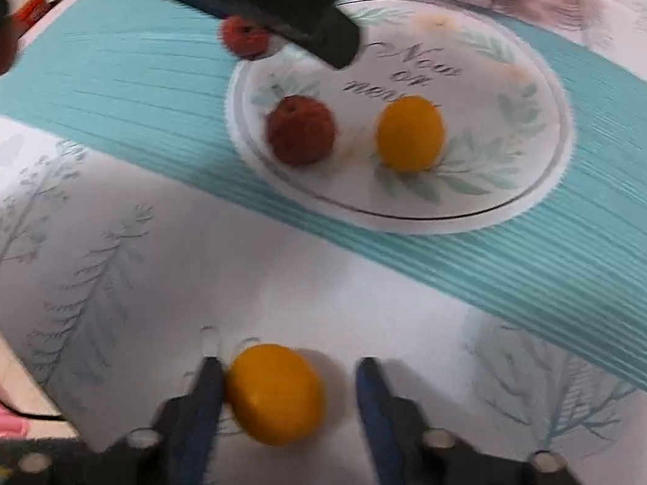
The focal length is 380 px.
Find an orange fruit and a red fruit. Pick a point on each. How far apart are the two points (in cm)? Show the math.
Orange fruit: pixel (409, 133), depth ≈ 14.1 cm
Red fruit: pixel (301, 129), depth ≈ 15.3 cm
Difference in the image plane ≈ 4.4 cm
Depth difference = 15.3 - 14.1 = 1.2 cm
Distance = sqrt(difference in the image plane^2 + depth difference^2) = sqrt(4.4^2 + 1.2^2) = 4.6 cm
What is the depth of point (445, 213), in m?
0.150
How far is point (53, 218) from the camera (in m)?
0.198
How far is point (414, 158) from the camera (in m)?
0.143
